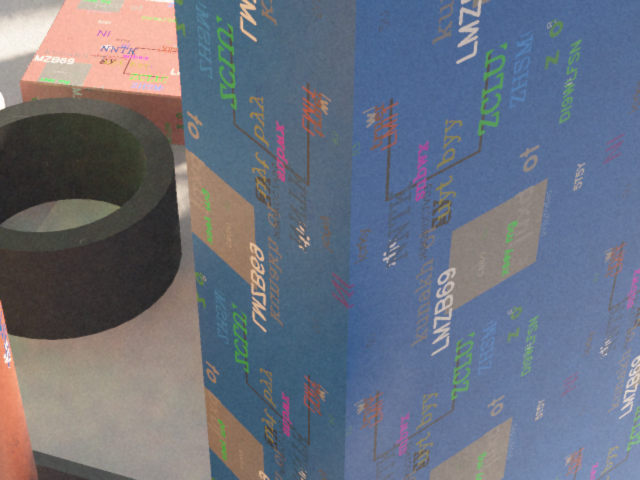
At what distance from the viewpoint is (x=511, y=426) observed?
13.05 inches

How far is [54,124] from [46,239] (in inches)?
3.17

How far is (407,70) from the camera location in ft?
0.758

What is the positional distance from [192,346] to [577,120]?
0.983 feet

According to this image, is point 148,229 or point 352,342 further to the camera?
point 148,229

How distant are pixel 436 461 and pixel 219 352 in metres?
0.056

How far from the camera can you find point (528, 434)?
0.340m

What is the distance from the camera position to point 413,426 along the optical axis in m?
0.300

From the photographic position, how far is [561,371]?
33.3cm

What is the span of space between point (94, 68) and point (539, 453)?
0.358m

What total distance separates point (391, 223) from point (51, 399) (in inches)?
12.02

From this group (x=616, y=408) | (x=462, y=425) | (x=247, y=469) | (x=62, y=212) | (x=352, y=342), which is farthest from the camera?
(x=62, y=212)

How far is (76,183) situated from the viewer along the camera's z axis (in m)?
0.609

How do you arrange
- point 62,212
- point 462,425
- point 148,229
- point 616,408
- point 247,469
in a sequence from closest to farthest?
point 462,425
point 247,469
point 616,408
point 148,229
point 62,212

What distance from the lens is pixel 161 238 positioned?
552mm

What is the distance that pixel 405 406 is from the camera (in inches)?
11.53

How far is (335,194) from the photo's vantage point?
24.4cm

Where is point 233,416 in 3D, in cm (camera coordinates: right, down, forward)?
(-2.1, 4.2, 32.9)

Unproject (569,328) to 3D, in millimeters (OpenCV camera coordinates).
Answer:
(59, 21, 323)

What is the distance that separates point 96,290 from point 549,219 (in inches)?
11.23

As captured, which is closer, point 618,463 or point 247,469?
point 247,469

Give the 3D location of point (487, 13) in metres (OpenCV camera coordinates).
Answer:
(0.029, -0.039, 0.237)

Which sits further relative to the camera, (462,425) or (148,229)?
(148,229)
